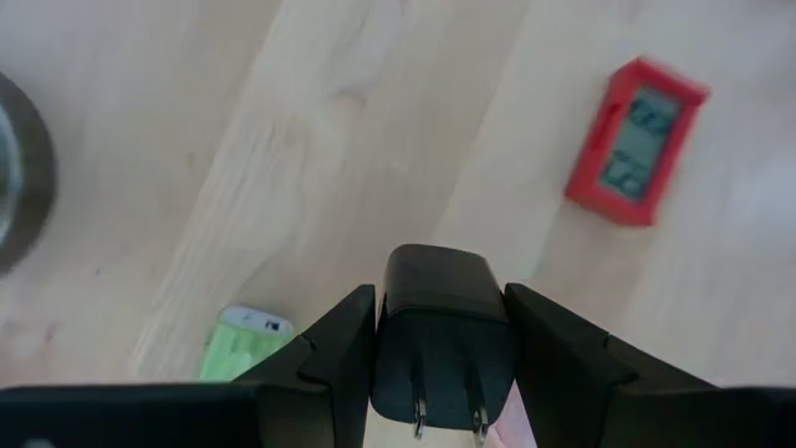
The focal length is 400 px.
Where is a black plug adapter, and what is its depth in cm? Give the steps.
Location: (438, 326)
Edge pixels: (377, 336), (516, 352)
Size in pixels = √((516 - 377)² + (352 - 336)²) = 140 px
Real size ≈ 3.0 cm
Depth = focal length · real size / size in pixels = 400 · 3.0 / 140 = 8.6 cm
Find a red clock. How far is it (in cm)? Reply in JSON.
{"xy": [637, 140], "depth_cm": 16.2}
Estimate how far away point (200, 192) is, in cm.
15.6
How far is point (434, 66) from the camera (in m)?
0.164
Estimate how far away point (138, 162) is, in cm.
15.3
